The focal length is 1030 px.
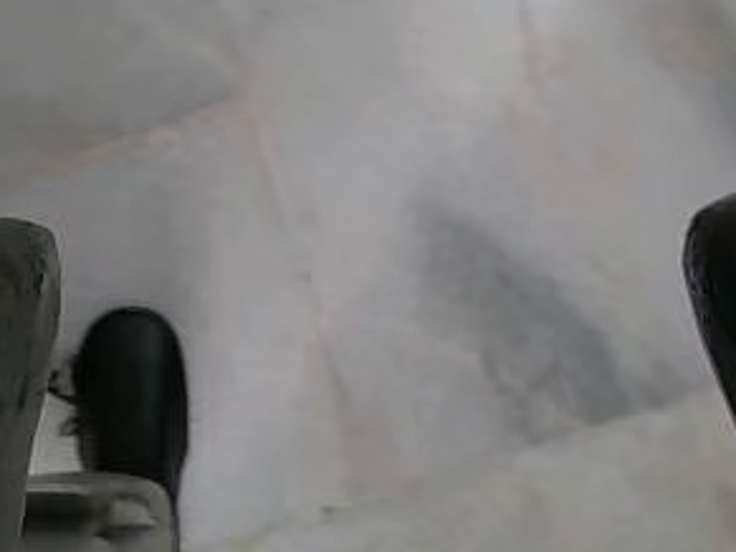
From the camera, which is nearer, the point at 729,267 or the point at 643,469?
the point at 729,267

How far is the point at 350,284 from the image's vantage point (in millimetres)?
667

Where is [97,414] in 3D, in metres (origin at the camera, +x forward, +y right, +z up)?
(0.617, -0.166, -0.084)

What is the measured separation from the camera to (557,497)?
0.714m

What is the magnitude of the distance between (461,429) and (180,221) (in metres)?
0.229

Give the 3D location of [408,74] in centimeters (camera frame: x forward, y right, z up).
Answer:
(65.9, 2.5, 12.9)

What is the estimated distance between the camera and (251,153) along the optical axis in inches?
25.35

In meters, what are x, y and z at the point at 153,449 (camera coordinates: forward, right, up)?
(0.620, -0.131, -0.105)

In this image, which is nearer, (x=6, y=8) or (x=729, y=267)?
(x=729, y=267)

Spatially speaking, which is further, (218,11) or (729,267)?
(218,11)

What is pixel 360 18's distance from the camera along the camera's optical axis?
0.647 metres

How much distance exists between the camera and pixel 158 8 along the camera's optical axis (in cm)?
62.0

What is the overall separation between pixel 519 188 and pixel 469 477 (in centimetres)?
19.2

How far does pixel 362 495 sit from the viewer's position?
683 mm

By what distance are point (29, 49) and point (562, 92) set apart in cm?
34.4

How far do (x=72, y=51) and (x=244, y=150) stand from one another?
0.408ft

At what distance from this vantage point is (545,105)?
0.681 metres

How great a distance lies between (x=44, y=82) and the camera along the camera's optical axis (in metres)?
0.610

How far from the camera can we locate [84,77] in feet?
2.019

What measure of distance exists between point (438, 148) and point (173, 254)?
18.4 centimetres

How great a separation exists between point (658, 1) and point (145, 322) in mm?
394
